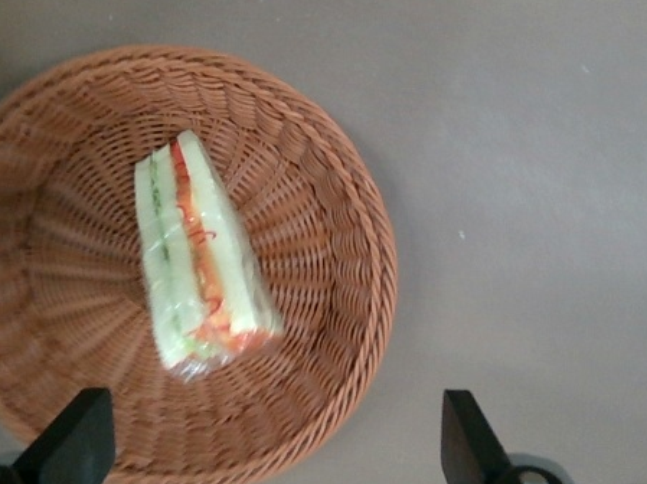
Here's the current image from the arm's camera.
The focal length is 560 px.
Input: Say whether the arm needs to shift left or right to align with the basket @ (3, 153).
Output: left
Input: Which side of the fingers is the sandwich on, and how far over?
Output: left 53 millimetres
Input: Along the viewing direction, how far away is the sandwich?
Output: 301 millimetres
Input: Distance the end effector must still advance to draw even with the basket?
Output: 197 millimetres
